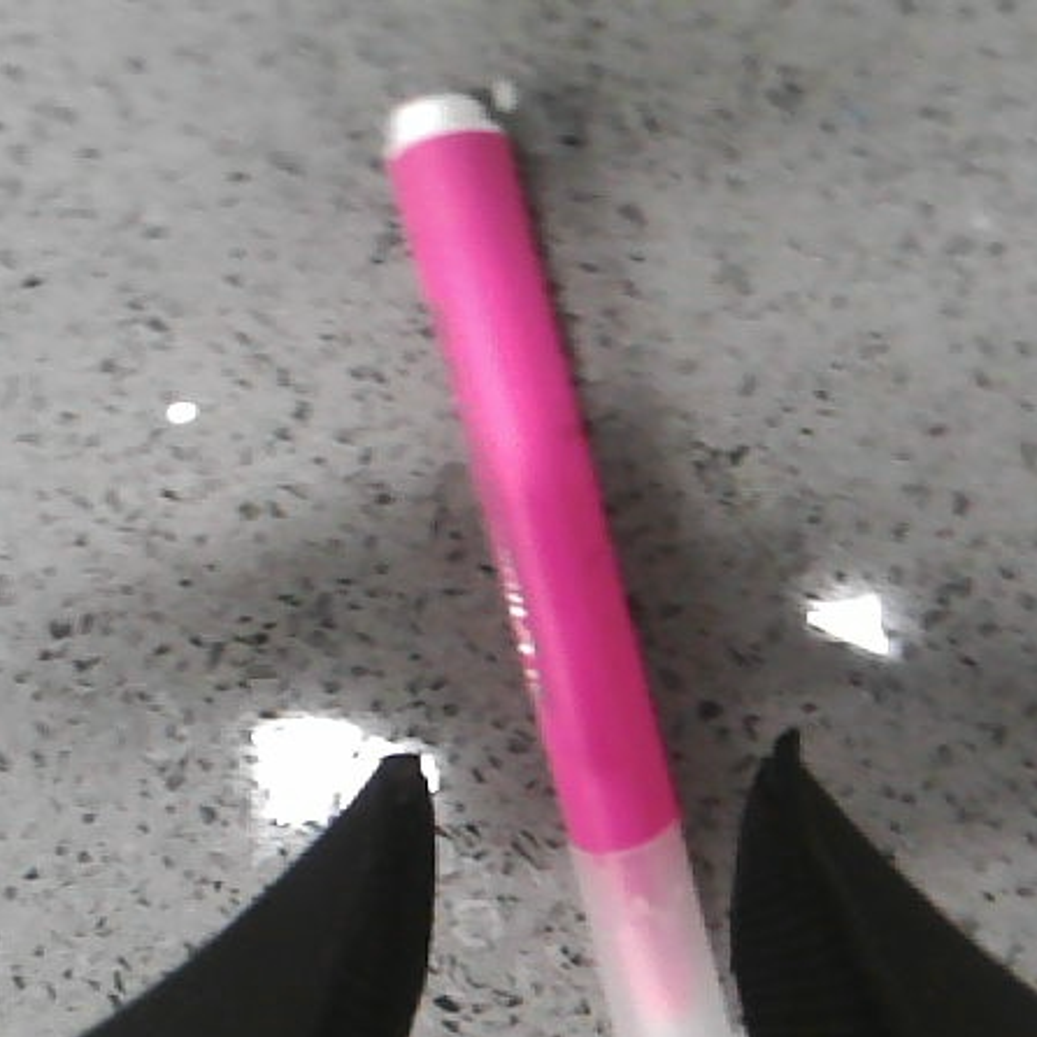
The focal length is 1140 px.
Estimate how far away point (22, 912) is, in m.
0.163
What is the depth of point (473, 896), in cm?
16.1
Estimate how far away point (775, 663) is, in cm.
15.7
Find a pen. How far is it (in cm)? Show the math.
Position in the image: (449, 161)
Edge pixels: (509, 617), (622, 587)
Size in pixels = sqrt((622 - 509)^2 + (617 - 587)^2) = 117 px
Actual size: about 1.5 cm
Distance from the camera = focal length * actual size / size in pixels = 1140 * 1.5 / 117 = 14.6 cm
